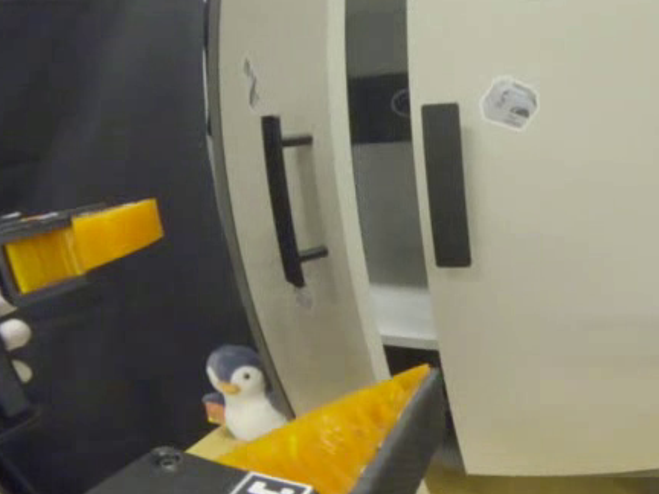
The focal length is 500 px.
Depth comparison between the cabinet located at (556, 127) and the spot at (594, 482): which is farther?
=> The spot at (594, 482)
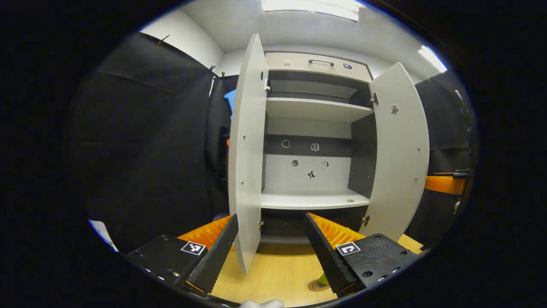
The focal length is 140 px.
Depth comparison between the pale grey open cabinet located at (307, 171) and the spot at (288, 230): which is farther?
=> The pale grey open cabinet located at (307, 171)
